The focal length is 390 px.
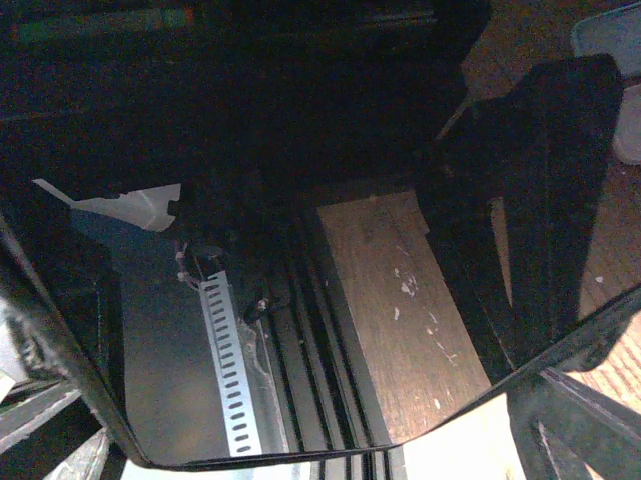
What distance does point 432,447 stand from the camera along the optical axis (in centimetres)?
37.4

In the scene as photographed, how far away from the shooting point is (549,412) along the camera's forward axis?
0.078 metres

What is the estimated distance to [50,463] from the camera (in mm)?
65

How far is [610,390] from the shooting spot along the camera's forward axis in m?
0.342

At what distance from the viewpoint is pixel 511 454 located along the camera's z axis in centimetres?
33.9

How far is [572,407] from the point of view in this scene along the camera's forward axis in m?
0.071

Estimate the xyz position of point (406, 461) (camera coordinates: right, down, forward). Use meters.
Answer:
(0.085, 0.215, 0.376)

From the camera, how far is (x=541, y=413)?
0.264ft

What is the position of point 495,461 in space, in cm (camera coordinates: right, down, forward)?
(15.6, 19.6, 34.1)

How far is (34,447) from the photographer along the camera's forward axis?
0.201 feet

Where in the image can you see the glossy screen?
(300, 250)
